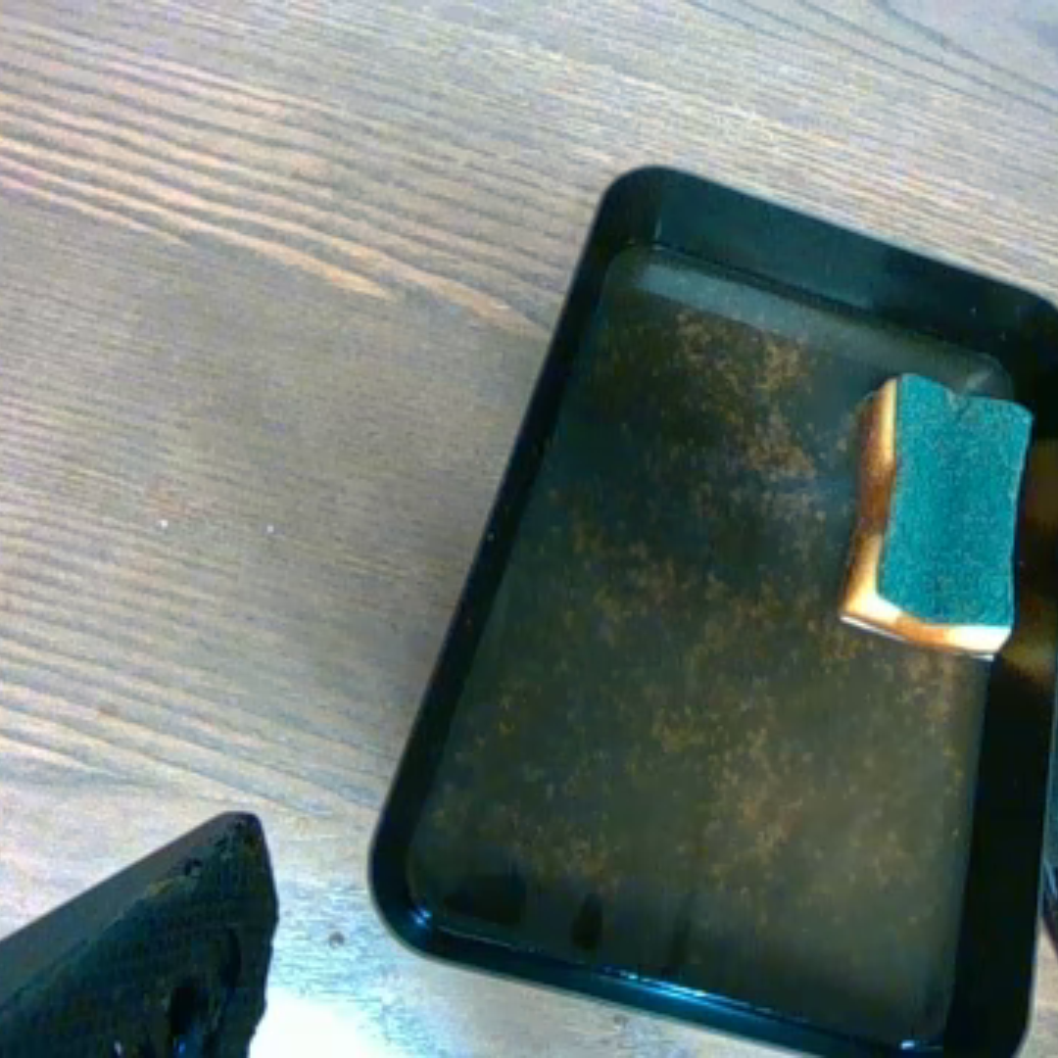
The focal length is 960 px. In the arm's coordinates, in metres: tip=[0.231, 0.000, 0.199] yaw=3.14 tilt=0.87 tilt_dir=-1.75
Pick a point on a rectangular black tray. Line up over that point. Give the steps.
Rectangular black tray: pixel (715, 812)
Where the gripper would land: (525, 904)
Offset right in the image ~ 0.058 m
Offset up in the image ~ 0.027 m
Image right, in the arm's axes = (cos(yaw), sin(yaw)) = (cos(3.14), sin(3.14)) = (-1.000, 0.002)
Image up, in the arm's axes = (-sin(yaw), cos(yaw)) = (-0.002, -1.000)
Move = offset right * image right + offset up * image up = 0.058 * (-1.000, 0.002) + 0.027 * (-0.002, -1.000) = (-0.058, -0.027) m
Target = tip + move = (0.231, 0.000) + (-0.058, -0.027) = (0.173, -0.027) m
Length of the move = sqrt((-0.058)**2 + (-0.027)**2) = 0.064 m
Lined up before moving (within 0.02 m)? 0.064 >= 0.02, so no
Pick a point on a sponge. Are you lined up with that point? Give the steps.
Sponge: pixel (944, 439)
Where the gripper would land: (525, 904)
Offset right in the image ~ 0.135 m
Offset up in the image ~ 0.153 m
Image right, in the arm's axes = (cos(yaw), sin(yaw)) = (cos(3.14), sin(3.14)) = (-1.000, 0.002)
Image up, in the arm's axes = (-sin(yaw), cos(yaw)) = (-0.002, -1.000)
Move = offset right * image right + offset up * image up = 0.135 * (-1.000, 0.002) + 0.153 * (-0.002, -1.000) = (-0.135, -0.153) m
Target = tip + move = (0.231, 0.000) + (-0.135, -0.153) = (0.096, -0.153) m
Length of the move = sqrt((-0.135)**2 + (-0.153)**2) = 0.204 m
Lined up (within 0.02 m)? 0.204 >= 0.02, so no
